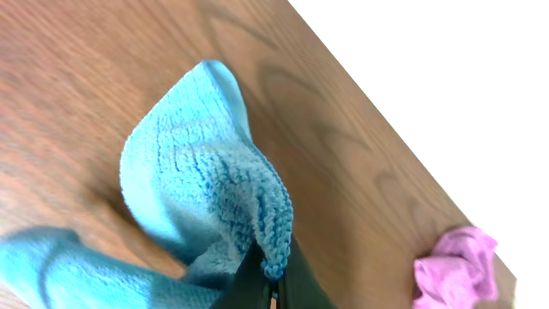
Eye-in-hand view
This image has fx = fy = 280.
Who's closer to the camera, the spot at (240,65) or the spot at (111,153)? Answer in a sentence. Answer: In the depth comparison of the spot at (240,65) and the spot at (111,153), the closer one is the spot at (111,153).
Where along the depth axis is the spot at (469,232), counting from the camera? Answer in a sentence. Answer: From the look of it, the spot at (469,232) is 532 mm from the camera.
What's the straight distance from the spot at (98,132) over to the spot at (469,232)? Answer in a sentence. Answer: The real-world distance between the spot at (98,132) and the spot at (469,232) is approximately 631 mm.
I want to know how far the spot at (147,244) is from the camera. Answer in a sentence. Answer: From where the picture was taken, the spot at (147,244) is about 253 mm away.
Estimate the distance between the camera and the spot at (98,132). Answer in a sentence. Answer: The camera's distance to the spot at (98,132) comes out to 241 mm.
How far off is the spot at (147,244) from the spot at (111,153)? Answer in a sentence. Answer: The straight-line distance between the spot at (111,153) and the spot at (147,244) is 88 mm.
